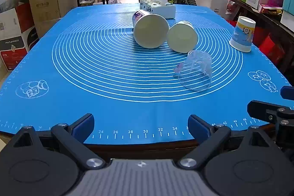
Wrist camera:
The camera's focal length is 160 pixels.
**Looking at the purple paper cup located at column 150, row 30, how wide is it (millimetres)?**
Just about 79mm.

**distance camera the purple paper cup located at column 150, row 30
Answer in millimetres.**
About 337mm.

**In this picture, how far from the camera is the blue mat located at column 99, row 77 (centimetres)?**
That's 28.3cm.

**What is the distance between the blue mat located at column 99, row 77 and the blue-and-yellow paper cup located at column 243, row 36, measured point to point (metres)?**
0.367m

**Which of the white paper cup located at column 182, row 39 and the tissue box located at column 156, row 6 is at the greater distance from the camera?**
The tissue box is the more distant one.

